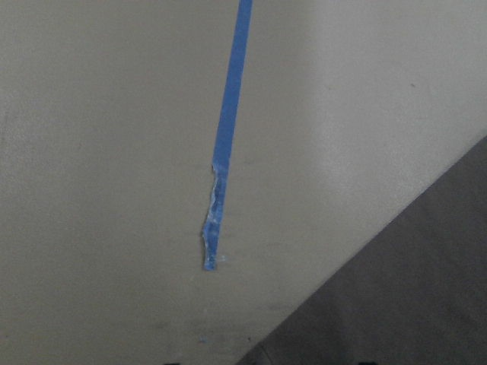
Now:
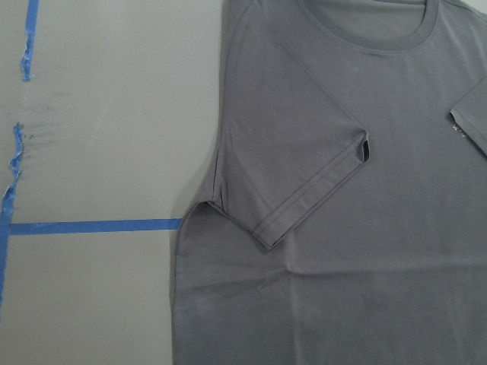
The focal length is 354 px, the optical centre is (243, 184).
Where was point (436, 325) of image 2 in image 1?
out of view
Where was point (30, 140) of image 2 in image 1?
out of view
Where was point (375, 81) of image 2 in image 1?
out of view
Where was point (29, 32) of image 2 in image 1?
[217, 167]
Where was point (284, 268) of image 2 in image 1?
out of view
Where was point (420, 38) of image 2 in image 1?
out of view
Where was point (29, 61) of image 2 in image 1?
[214, 224]
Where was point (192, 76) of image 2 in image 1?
out of view
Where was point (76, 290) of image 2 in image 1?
out of view
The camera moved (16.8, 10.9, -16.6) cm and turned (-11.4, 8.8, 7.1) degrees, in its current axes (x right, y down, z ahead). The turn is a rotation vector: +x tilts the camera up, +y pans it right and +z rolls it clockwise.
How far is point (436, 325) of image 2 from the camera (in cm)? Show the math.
Match in image 1: out of view, so can't triangulate
Estimated depth ≈ 34.0 cm
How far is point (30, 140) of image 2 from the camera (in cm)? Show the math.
Match in image 1: out of view, so can't triangulate
Estimated depth ≈ 32.6 cm
